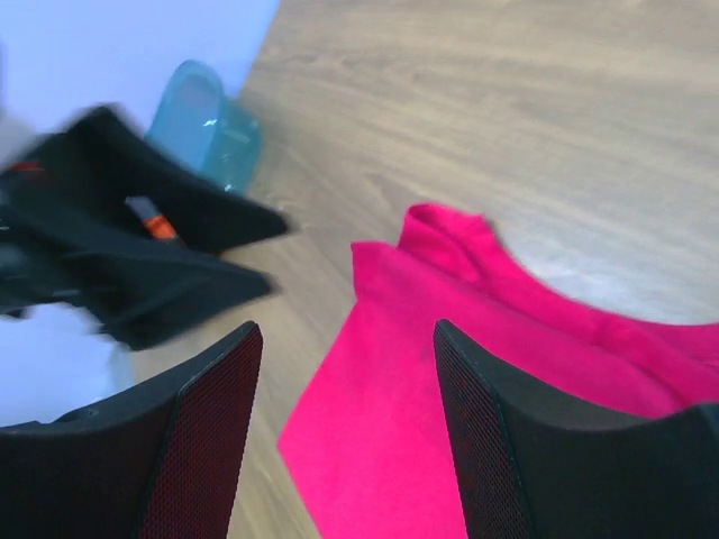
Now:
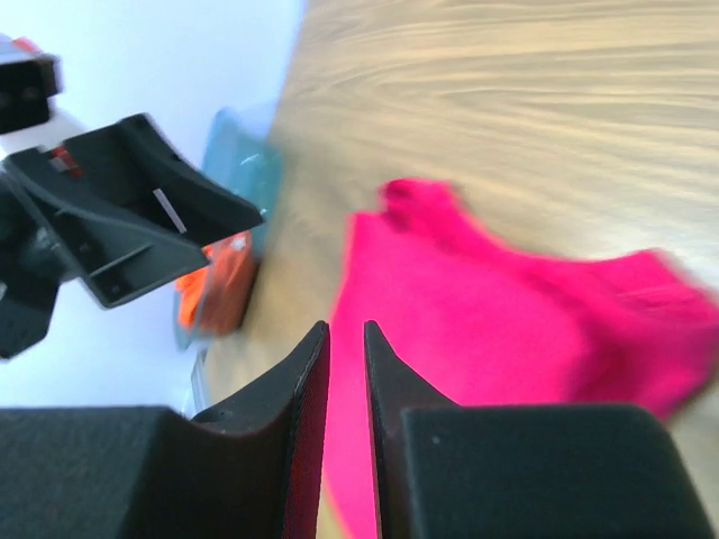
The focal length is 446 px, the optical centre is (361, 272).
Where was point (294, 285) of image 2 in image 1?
[277, 278]
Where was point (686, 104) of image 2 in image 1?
out of view
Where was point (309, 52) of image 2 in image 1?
[305, 15]
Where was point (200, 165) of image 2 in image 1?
[149, 119]
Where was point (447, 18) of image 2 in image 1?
[517, 20]
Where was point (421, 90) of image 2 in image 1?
[477, 92]
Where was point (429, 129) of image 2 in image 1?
[487, 138]
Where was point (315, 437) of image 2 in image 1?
on the gripper
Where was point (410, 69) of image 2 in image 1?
[460, 65]
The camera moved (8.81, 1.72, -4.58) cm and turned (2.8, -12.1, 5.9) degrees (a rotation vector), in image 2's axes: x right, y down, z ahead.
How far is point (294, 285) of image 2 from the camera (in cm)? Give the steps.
Match in image 1: (277, 278)
Lens distortion: small
Without the rotation = (277, 278) rotated by (-2.8, 12.1, -5.9) degrees = (374, 303)
Parallax in x = 374 − 294 = 80 px
Pixels from centre = 374 − 361 = 13 px
Depth = (focal length × move right − pixels from centre × move ahead) / parallax = (446 × 8.81 − 13 × (-4.58)) / 80 = (3929.26 − (-59.54)) / 80 = 3988.8 / 80 = 49.9 cm
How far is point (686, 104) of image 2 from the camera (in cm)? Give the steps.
Match in image 1: out of view, so can't triangulate
Depth ≈ 17.7 cm
